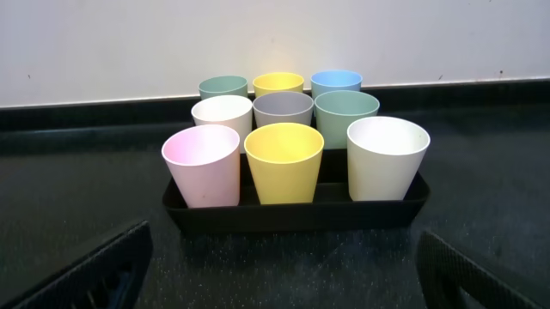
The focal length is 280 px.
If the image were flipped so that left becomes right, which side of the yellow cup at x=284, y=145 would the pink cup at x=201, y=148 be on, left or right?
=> right
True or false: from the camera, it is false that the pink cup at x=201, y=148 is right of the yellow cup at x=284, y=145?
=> true
